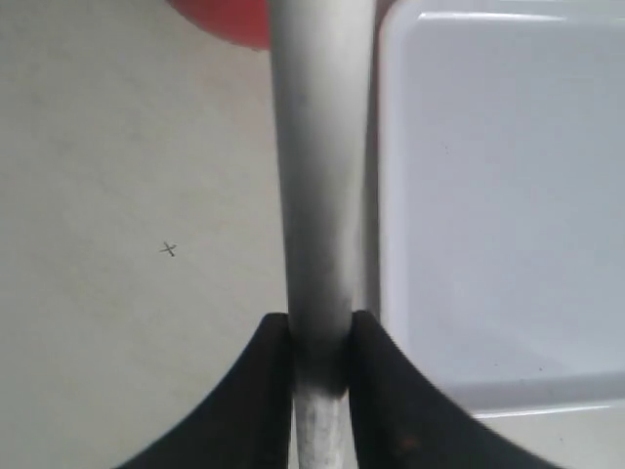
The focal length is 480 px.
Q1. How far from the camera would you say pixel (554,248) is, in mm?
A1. 311 mm

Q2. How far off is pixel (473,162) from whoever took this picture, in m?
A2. 0.303 m

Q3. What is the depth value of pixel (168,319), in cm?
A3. 28.5 cm

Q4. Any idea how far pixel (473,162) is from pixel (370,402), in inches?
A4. 9.7 in

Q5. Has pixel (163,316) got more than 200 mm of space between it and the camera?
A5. yes

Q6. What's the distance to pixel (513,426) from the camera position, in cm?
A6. 31.3 cm

